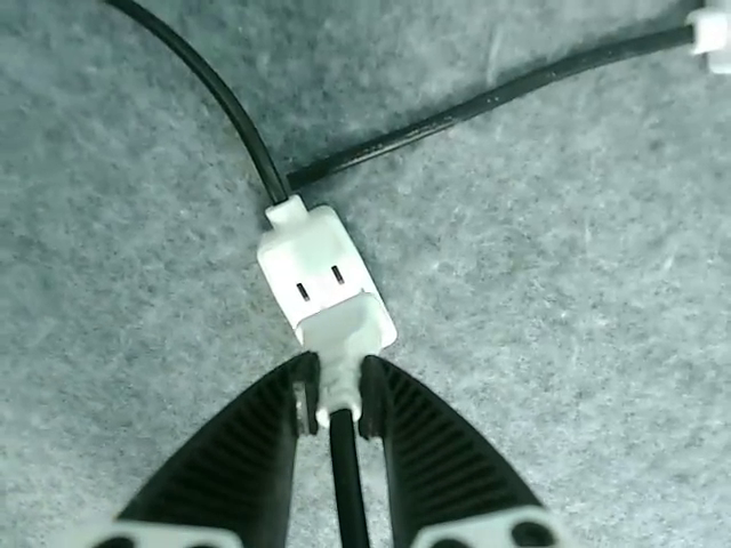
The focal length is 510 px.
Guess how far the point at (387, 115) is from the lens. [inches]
6.3 inches
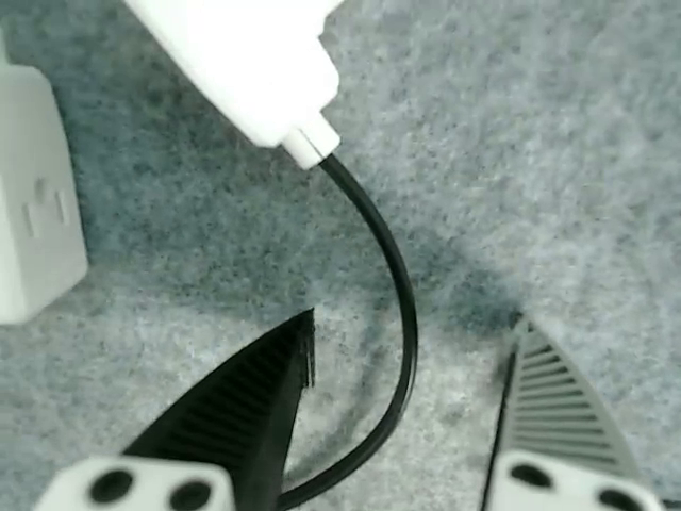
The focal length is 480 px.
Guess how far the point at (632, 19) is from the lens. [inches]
3.7 inches
